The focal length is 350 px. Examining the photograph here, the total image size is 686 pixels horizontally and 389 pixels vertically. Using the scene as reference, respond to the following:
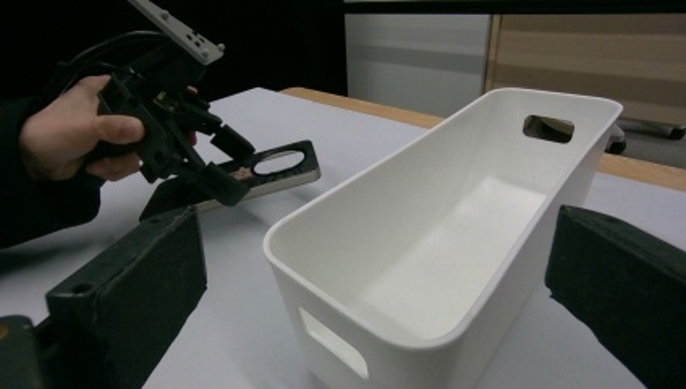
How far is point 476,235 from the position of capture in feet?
0.953

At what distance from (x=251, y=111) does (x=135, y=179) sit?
0.256 metres

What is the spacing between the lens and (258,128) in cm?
55.4

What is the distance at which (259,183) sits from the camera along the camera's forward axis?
0.996ft

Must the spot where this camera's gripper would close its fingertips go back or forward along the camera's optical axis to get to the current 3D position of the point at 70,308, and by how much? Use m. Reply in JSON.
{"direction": "back", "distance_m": 0.058}

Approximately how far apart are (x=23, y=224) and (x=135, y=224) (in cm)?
8.6

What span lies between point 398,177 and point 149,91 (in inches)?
7.98

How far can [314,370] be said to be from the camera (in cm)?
19.3

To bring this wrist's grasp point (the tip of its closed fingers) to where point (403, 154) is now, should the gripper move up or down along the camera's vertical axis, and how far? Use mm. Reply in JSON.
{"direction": "up", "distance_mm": 32}

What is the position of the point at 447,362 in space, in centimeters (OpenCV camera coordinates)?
(3.6, 5.7, 11.9)

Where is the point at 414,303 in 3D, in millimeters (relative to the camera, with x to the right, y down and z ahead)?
(49, 74, 237)

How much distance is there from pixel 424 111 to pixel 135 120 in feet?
5.258

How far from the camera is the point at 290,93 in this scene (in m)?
0.776

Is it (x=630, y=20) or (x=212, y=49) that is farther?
(x=630, y=20)

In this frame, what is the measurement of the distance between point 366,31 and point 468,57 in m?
0.554

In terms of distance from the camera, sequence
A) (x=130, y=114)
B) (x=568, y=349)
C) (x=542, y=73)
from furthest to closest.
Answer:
(x=542, y=73) > (x=130, y=114) > (x=568, y=349)

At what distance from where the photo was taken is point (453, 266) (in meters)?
0.262

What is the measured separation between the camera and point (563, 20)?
3.935ft

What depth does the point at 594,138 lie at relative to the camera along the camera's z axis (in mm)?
215

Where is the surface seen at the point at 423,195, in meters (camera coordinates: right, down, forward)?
(0.062, 0.001, 0.270)

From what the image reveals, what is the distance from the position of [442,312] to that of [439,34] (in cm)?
152.4

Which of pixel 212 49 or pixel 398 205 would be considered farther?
pixel 212 49

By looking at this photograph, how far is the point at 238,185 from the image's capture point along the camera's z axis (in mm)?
287

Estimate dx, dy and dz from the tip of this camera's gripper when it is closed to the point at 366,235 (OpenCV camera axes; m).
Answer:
(0.007, 0.021, 0.117)

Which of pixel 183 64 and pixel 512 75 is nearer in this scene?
pixel 183 64

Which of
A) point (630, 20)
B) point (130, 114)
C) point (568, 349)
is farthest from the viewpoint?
point (630, 20)

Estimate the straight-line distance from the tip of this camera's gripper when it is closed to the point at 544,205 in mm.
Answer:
100
